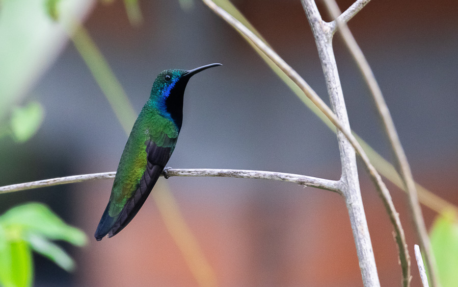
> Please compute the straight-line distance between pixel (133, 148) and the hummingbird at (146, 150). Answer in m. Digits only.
0.007
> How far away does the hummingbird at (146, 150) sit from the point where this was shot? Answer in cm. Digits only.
33.4
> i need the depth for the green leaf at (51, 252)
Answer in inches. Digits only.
16.3
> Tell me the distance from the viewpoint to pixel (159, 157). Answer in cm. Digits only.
32.8
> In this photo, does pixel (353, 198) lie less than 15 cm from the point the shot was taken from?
No
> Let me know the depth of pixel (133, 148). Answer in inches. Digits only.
13.2
